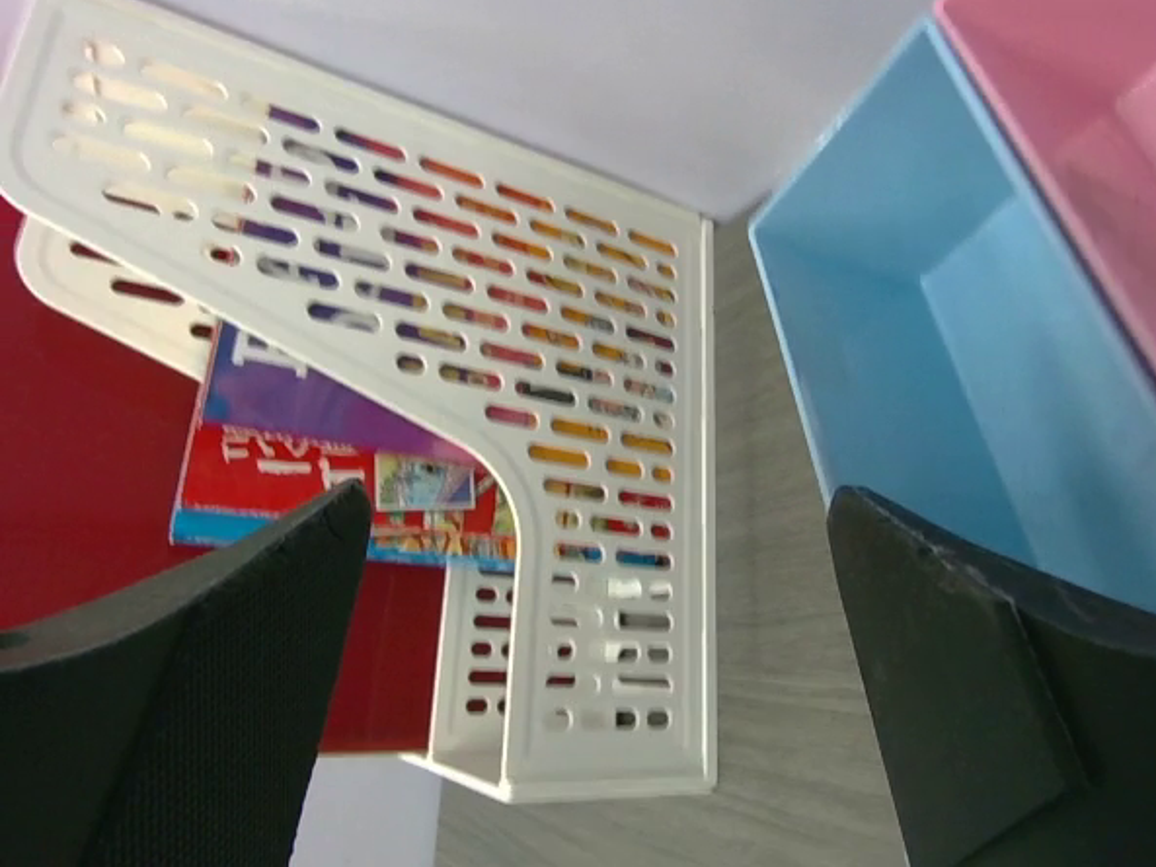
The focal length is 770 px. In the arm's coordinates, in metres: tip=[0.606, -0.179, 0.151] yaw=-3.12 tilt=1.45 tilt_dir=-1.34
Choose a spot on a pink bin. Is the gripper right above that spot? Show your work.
Pink bin: pixel (1102, 39)
Spot straight below the gripper: (1008, 576)
Gap right in the picture ≈ 0.074 m
Gap up in the picture ≈ 0.122 m
Picture right, in the arm's axes = (cos(yaw), sin(yaw)) = (cos(-3.12), sin(-3.12)) = (-1.000, -0.022)
Picture up, in the arm's axes = (-sin(yaw), cos(yaw)) = (0.022, -1.000)
Move = gap right × picture right + gap up × picture up = 0.074 × (-1.000, -0.022) + 0.122 × (0.022, -1.000) = (-0.071, -0.124) m
Goal = tip + move = (0.606, -0.179) + (-0.071, -0.124) = (0.535, -0.303) m
Distance to move = √((-0.071)² + (-0.124)²) = 0.143 m
Lined up (within 0.02 m)? 0.143 ≥ 0.02, so no
